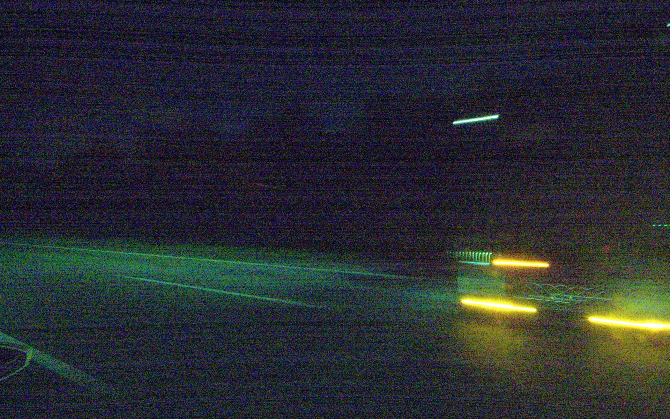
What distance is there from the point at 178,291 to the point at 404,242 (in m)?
8.48

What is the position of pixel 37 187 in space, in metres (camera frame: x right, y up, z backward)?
(-38.42, 3.51, -44.13)

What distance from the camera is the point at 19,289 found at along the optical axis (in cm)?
756

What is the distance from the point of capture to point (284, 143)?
25359 millimetres

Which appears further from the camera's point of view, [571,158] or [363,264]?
[363,264]

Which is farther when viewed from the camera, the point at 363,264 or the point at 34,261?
the point at 34,261

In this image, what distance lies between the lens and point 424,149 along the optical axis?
61.8 feet

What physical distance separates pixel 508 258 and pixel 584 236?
1093 mm

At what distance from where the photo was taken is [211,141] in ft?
103

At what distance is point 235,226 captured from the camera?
22.3m

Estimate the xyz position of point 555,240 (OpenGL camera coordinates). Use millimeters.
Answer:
(3103, -332, -4829)

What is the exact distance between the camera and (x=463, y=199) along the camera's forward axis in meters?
16.4

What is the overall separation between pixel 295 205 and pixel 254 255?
8.42 metres

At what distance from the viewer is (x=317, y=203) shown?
19.9 meters

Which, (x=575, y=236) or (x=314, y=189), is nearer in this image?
(x=575, y=236)

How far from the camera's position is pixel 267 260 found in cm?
1340

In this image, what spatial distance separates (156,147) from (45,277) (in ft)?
99.7

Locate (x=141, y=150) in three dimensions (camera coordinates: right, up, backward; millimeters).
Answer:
(-20609, 6689, -36483)

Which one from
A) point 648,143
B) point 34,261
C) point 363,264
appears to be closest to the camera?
point 648,143

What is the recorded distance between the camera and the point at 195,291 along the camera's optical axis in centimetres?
747

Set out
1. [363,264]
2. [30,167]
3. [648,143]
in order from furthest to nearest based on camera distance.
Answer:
[30,167]
[363,264]
[648,143]

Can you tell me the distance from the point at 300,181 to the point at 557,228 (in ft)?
75.1

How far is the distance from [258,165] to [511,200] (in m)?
24.2
